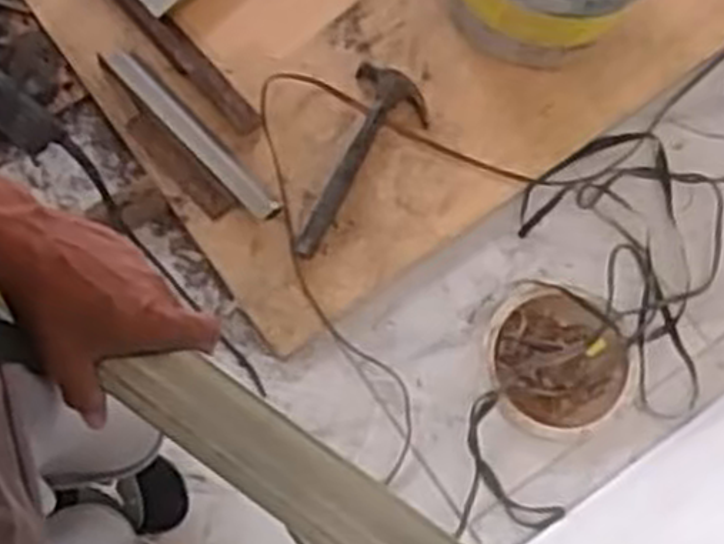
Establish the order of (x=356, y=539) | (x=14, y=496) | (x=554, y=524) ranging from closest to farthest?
(x=14, y=496) < (x=356, y=539) < (x=554, y=524)

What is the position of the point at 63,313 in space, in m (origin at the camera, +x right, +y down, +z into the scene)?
(-0.159, 0.022, 0.586)

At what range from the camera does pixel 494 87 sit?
149.3cm

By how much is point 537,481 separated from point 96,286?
0.915m

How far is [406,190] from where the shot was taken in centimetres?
145.2

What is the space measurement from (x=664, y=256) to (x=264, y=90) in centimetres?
56.5

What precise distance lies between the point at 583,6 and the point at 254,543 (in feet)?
2.434

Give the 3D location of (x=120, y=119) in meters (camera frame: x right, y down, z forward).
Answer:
(-0.317, -0.201, 1.446)

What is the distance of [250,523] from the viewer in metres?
1.371

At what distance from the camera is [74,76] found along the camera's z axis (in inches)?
57.35

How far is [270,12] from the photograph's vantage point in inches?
58.70

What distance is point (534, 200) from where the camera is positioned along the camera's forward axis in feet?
4.840

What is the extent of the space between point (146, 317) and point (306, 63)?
92.0 centimetres

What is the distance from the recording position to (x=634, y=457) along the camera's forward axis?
1414 mm

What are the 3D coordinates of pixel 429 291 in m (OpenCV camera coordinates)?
(0.085, 0.025, 1.440)

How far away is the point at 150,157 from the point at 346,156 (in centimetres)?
25.6

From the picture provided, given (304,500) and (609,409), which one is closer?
(304,500)

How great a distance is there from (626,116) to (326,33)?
41.3 centimetres

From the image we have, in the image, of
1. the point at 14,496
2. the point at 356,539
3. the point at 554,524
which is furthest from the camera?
the point at 554,524

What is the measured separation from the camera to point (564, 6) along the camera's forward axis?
4.199 ft

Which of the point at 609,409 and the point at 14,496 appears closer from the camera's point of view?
the point at 14,496

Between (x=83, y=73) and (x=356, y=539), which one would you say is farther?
(x=83, y=73)

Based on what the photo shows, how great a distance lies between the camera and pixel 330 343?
1429 millimetres
